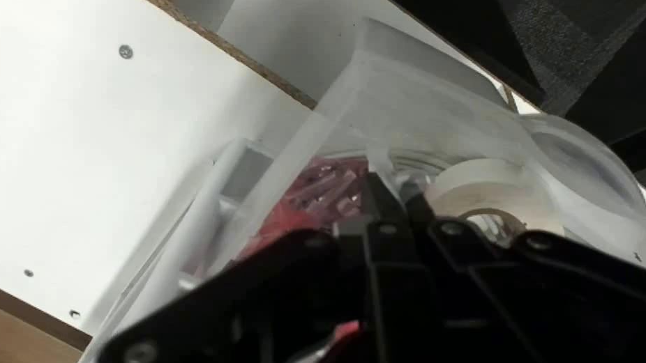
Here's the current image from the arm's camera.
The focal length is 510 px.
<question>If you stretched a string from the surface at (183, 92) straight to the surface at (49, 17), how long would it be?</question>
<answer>7.9 centimeters.</answer>
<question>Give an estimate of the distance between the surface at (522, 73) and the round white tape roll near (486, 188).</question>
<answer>45.8 centimeters.</answer>
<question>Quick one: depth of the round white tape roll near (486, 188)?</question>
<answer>18.6 centimeters.</answer>
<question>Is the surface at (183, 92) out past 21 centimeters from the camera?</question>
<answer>Yes.</answer>
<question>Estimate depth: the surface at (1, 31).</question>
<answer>27.4 centimeters.</answer>
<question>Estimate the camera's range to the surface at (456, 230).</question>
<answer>12.8 centimeters.</answer>
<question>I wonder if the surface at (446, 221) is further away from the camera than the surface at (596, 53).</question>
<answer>No.</answer>
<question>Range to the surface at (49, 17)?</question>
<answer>26.6 centimeters.</answer>
